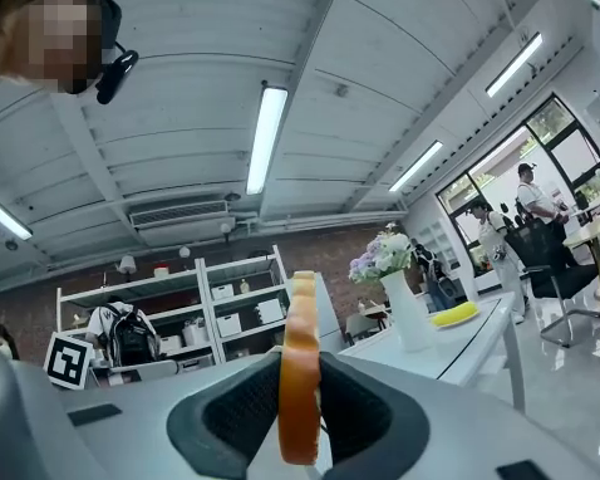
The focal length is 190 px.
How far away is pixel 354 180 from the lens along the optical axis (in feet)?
10.890

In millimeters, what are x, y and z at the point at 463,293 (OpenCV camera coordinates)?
(3250, 974, 2961)

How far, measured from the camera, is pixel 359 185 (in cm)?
336.9

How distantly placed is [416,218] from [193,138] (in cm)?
471.1

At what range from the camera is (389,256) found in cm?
48.9

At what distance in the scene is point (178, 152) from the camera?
70.50 inches

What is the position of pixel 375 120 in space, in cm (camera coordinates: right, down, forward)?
(97.6, -158.1, 220.4)

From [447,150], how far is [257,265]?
13.483ft

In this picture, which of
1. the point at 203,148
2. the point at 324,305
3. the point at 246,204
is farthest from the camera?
the point at 246,204

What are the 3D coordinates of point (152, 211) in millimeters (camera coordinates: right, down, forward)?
(-1835, -393, 2031)

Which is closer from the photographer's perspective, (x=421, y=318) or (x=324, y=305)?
(x=421, y=318)

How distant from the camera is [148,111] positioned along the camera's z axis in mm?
1281

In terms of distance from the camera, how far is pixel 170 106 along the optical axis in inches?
52.90

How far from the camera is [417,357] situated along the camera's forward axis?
0.402 metres

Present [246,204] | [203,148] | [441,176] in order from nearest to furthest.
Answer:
[203,148] < [246,204] < [441,176]

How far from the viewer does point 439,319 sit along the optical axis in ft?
1.767

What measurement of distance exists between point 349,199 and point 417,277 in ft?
8.200

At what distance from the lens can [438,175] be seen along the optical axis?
358.7 centimetres

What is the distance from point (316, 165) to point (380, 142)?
1028 millimetres

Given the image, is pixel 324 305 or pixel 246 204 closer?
pixel 324 305

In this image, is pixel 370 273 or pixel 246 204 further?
pixel 246 204

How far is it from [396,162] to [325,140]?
1.287m

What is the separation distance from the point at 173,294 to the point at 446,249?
5.166 meters
